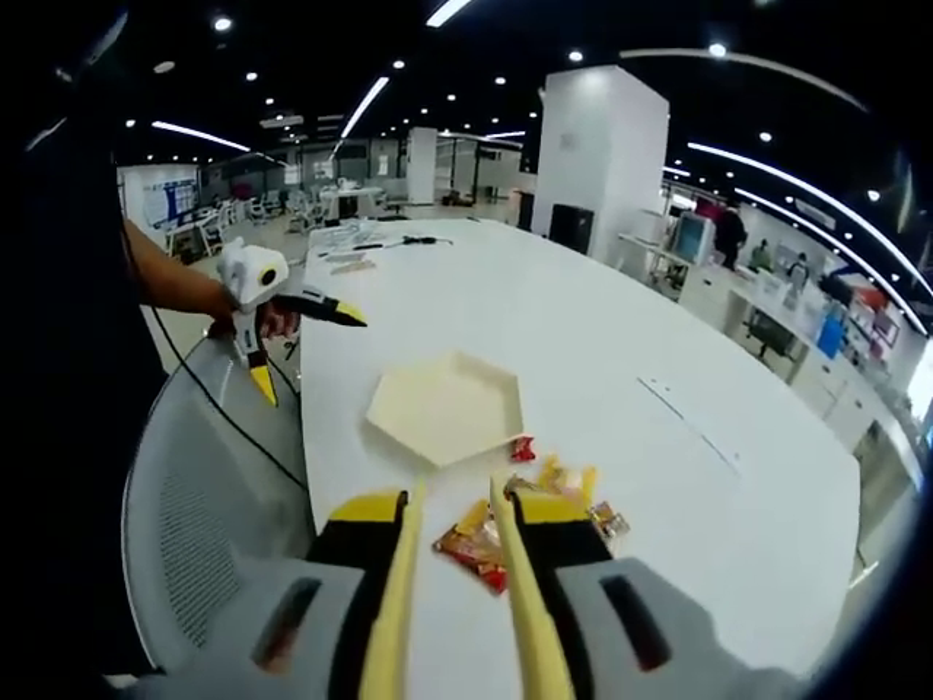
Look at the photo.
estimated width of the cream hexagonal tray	202 mm.
